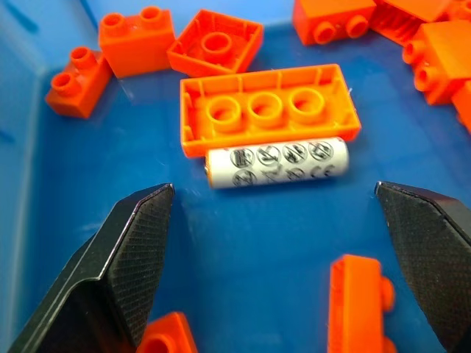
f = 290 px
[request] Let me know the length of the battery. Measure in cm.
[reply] 5.0
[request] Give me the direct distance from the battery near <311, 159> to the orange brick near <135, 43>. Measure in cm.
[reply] 8.9
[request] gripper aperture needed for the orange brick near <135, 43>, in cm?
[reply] 3.2
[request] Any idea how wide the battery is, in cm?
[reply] 1.4
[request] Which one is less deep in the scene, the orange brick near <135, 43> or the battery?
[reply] battery
